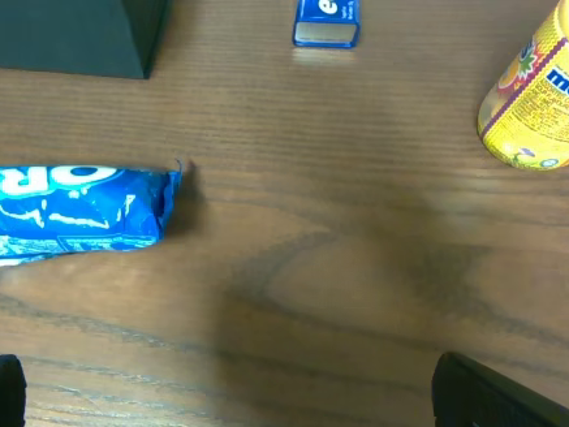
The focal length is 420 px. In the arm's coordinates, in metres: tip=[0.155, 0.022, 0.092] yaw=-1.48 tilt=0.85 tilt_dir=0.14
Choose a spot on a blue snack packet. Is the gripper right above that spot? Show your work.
Blue snack packet: at (8, 215)
Spot straight below the gripper: (235, 404)
Error right in the image ≈ -0.098 m
Error up in the image ≈ 0.073 m
Image right, in the arm's axes = (cos(yaw), sin(yaw)) = (cos(-1.48), sin(-1.48)) = (0.091, -0.996)
Image up, in the arm's axes = (-sin(yaw), cos(yaw)) = (0.996, 0.091)
Move = error right · image right + error up · image up = -0.098 · (0.091, -0.996) + 0.073 · (0.996, 0.091) = (0.064, 0.104) m
New position = tip + move = (0.155, 0.022) + (0.064, 0.104) = (0.219, 0.126) m
Distance to move = √(0.064² + 0.104²) = 0.122 m
Lined up (within 0.02 m)? 0.122 ≥ 0.02, so no
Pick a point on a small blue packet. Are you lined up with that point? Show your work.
Small blue packet: at (326, 27)
Spot straight below the gripper: (235, 404)
Error right in the image ≈ 0.055 m
Error up in the image ≈ 0.208 m
Image right, in the arm's axes = (cos(yaw), sin(yaw)) = (cos(-1.48), sin(-1.48)) = (0.091, -0.996)
Image up, in the arm's axes = (-sin(yaw), cos(yaw)) = (0.996, 0.091)
Move = error right · image right + error up · image up = 0.055 · (0.091, -0.996) + 0.208 · (0.996, 0.091) = (0.212, -0.036) m
New position = tip + move = (0.155, 0.022) + (0.212, -0.036) = (0.367, -0.014) m
Distance to move = √(0.212² + (-0.036)²) = 0.215 m
Lined up (within 0.02 m)? 0.215 ≥ 0.02, so no
